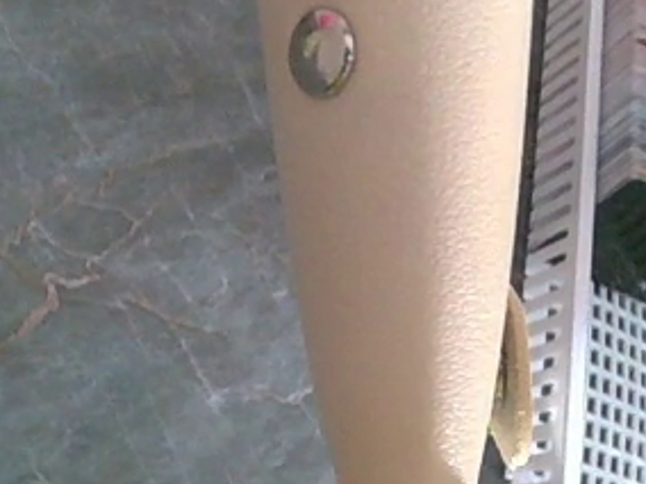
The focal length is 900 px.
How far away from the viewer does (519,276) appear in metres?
0.332

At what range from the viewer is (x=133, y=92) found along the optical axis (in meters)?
0.272

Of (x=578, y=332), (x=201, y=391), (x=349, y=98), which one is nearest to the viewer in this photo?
(x=349, y=98)

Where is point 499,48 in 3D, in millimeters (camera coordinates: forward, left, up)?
(71, -14, 15)

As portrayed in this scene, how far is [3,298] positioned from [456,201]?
0.622 feet

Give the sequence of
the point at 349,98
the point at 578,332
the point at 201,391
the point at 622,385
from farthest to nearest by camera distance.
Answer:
1. the point at 622,385
2. the point at 578,332
3. the point at 201,391
4. the point at 349,98

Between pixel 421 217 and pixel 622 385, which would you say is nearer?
pixel 421 217

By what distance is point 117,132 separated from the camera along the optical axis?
266 millimetres

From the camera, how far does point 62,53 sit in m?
0.265

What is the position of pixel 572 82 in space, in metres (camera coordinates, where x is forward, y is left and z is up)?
(0.342, -0.097, 0.062)

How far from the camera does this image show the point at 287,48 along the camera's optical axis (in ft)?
0.229

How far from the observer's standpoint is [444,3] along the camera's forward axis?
0.224 feet

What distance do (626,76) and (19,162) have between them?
0.676 feet

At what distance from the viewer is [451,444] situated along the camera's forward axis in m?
0.071

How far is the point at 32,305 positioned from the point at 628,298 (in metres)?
0.232

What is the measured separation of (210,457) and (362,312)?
0.627 ft

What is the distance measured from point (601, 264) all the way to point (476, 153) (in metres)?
0.284

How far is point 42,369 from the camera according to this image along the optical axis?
234 millimetres

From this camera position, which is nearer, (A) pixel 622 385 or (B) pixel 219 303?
(B) pixel 219 303

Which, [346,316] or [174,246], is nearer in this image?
[346,316]

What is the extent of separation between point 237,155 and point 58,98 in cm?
5.5

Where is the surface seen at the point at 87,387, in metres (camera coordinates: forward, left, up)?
(0.239, 0.061, -0.038)

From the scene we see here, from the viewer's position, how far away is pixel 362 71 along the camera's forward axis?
0.068 m
